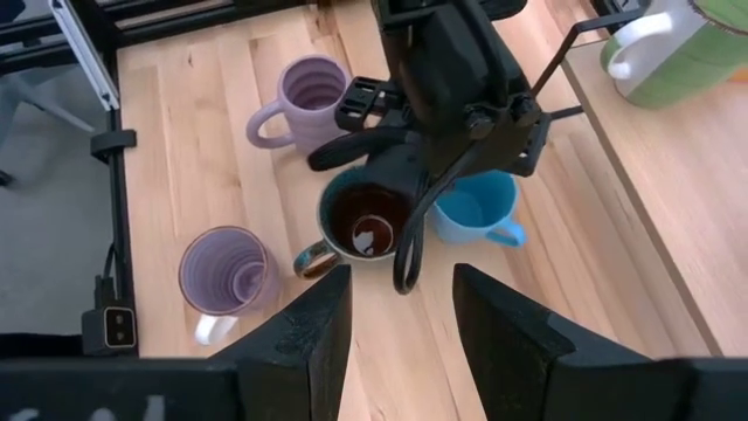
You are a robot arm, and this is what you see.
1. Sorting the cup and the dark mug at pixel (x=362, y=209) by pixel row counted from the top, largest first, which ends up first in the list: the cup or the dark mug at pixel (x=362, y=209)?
the dark mug
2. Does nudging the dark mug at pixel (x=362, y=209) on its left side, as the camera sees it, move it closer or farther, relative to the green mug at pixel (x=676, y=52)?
closer
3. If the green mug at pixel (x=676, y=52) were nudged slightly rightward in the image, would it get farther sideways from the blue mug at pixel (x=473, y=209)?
yes
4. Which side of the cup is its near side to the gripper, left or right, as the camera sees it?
right
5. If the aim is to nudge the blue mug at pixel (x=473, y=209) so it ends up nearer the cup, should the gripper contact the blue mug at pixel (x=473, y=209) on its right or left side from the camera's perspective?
right
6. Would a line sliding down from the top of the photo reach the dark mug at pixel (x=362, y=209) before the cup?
no
